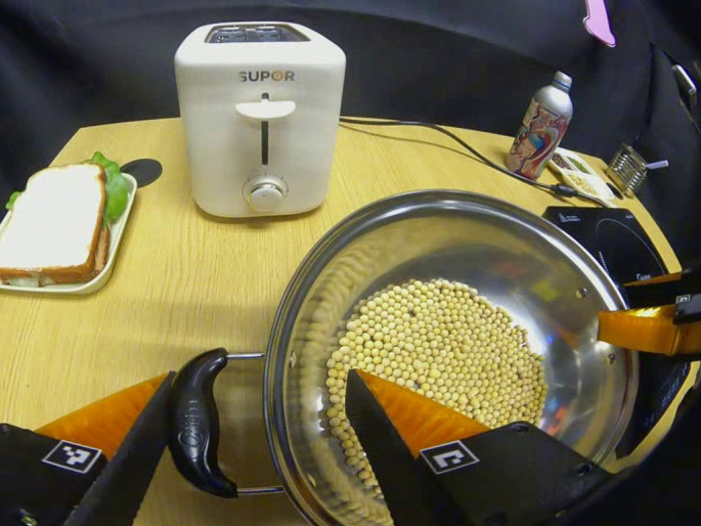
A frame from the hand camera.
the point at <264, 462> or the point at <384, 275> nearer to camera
The point at <264, 462>
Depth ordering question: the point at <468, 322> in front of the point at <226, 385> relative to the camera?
No
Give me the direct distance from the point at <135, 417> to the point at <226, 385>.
3 in
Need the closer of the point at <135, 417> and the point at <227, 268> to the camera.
The point at <135, 417>
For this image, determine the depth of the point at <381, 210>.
8 in
